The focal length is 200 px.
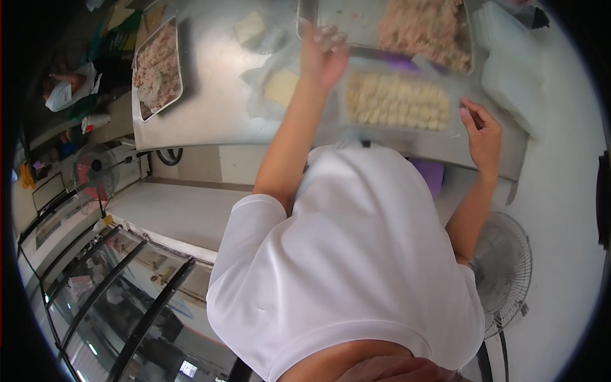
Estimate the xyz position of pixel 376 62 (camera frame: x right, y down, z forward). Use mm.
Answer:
(169, -368, 409)

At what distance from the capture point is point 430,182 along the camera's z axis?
40.22 inches

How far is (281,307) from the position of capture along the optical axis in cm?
16.9

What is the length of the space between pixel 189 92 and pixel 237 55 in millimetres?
231

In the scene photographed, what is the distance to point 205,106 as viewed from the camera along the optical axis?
1.815 feet

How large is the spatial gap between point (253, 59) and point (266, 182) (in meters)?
0.409

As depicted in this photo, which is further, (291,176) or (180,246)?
(180,246)

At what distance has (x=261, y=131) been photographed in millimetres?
581

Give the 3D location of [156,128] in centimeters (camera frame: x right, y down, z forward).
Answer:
(-67.5, -30.9, 60.2)

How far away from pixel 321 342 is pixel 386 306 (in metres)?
0.068

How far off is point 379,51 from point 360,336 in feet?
1.953

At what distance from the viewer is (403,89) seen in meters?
0.414

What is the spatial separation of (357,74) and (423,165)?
76.0 centimetres

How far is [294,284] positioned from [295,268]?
0.052ft

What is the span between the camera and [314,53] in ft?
0.803

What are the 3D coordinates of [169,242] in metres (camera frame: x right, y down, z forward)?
(-0.845, 0.253, 0.908)

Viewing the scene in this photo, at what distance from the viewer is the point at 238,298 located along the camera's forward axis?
0.585 feet

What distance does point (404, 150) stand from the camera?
529mm

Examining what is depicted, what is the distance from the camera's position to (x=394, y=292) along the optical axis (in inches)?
6.51
